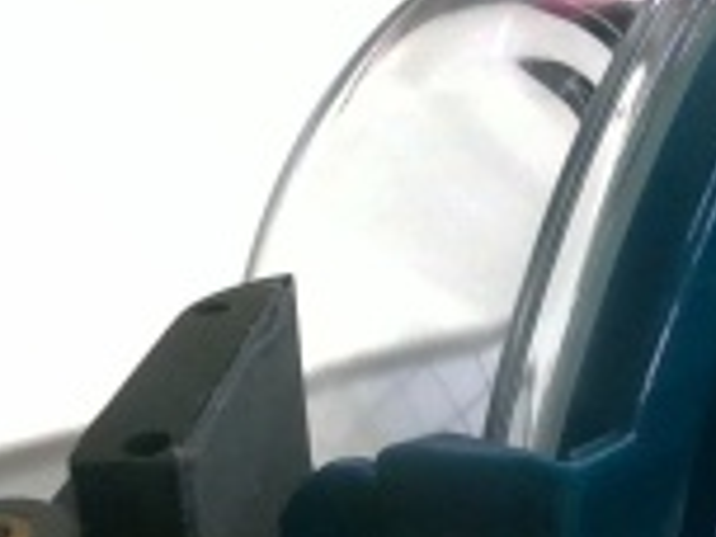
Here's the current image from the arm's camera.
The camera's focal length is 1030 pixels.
Q: How far into the scene is the spot at pixel (633, 388), counting from the camera?
[a] 1.6 centimeters [b] 4.8 centimeters [c] 8.4 centimeters [d] 2.7 centimeters
A: c
Q: How far is the spot at pixel (694, 25) from me, looking through this camera?
[a] 9.1 centimeters [b] 5.2 centimeters
A: a
Q: What's the distance to the spot at pixel (445, 496) from the camera position?
[a] 17.2 centimeters [b] 8.3 centimeters [c] 4.0 centimeters
A: b
Q: What's the camera's distance to the spot at pixel (233, 520)?
[a] 8.3 centimeters [b] 5.5 centimeters
A: a
